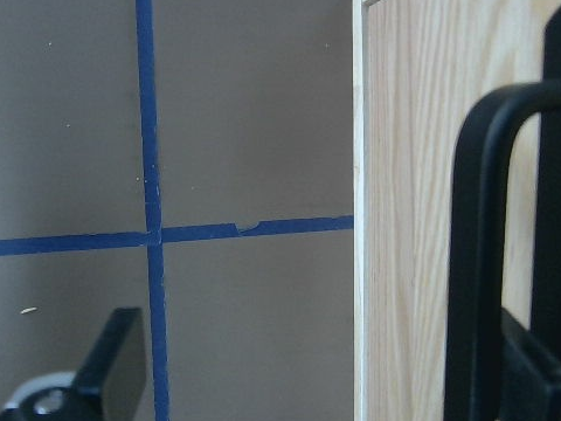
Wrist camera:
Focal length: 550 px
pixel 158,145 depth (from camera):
13.4 inches.
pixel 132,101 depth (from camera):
13.1 inches.
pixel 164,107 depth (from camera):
13.3 inches.
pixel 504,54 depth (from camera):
7.5 inches.
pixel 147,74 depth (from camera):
13.1 inches.
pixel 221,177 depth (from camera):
13.9 inches.
